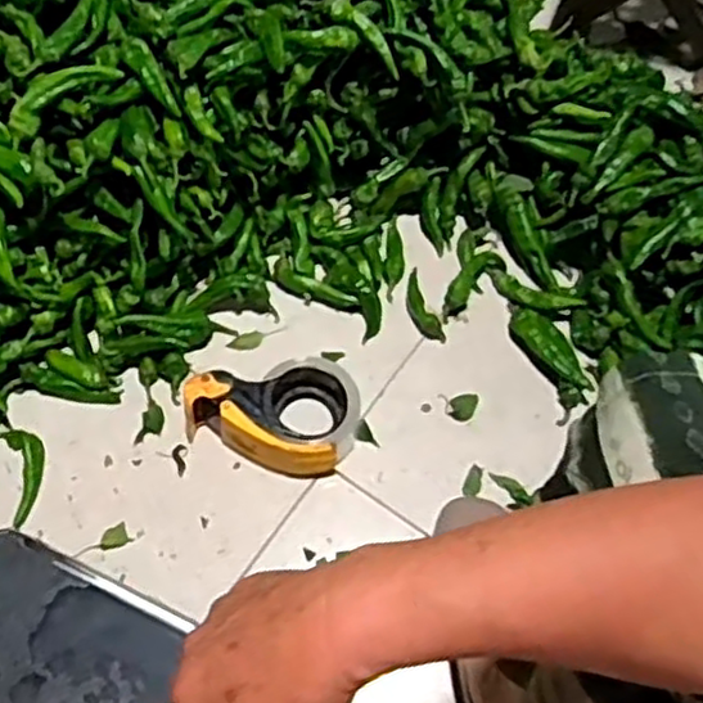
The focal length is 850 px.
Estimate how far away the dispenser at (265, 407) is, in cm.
86.4
